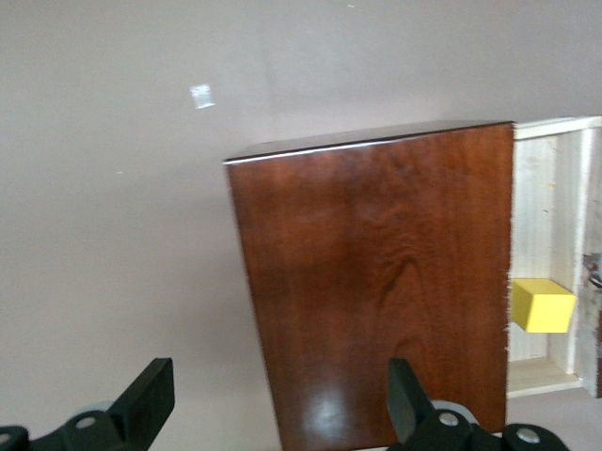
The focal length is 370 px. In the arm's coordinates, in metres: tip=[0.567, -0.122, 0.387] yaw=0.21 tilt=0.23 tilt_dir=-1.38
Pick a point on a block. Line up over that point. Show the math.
Block: at (543, 305)
Spot straight below the gripper: (293, 235)
Gap right in the picture ≈ 0.277 m
Gap up in the picture ≈ -0.101 m
Picture right, in the arm's axes = (cos(yaw), sin(yaw)) = (cos(0.21), sin(0.21)) = (0.978, 0.208)
Picture up, in the arm's axes = (-sin(yaw), cos(yaw)) = (-0.208, 0.978)
Move = gap right × picture right + gap up × picture up = 0.277 × (0.978, 0.208) + (-0.101) × (-0.208, 0.978) = (0.292, -0.041) m
Goal = tip + move = (0.567, -0.122) + (0.292, -0.041) = (0.859, -0.163) m
Distance to move = √(0.292² + (-0.041)²) = 0.295 m
Lined up already (within 0.02 m)? 0.295 ≥ 0.02, so no
